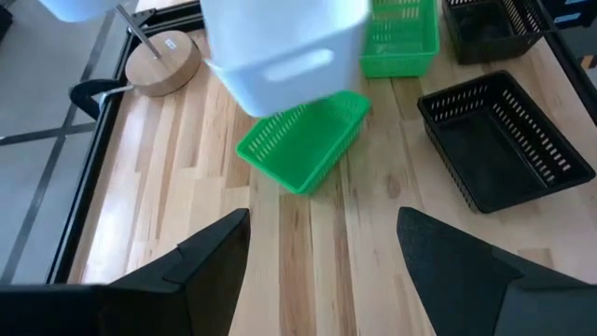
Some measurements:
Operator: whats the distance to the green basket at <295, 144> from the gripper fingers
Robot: 34.7 cm
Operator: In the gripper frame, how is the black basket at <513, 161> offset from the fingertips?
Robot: right by 25.2 cm / down by 6.0 cm / forward by 25.5 cm
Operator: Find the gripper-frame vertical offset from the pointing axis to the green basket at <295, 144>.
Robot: down by 6.1 cm
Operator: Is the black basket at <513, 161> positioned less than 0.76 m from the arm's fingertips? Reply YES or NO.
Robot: YES
